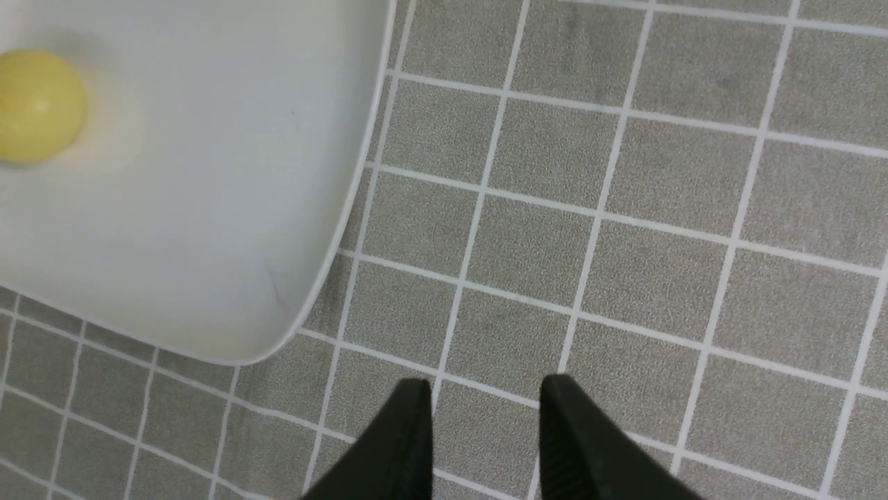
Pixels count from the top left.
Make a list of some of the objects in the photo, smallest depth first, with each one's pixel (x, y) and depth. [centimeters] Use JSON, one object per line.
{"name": "yellow ball", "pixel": [44, 103], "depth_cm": 28.9}
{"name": "white plastic tray", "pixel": [201, 204], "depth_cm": 29.7}

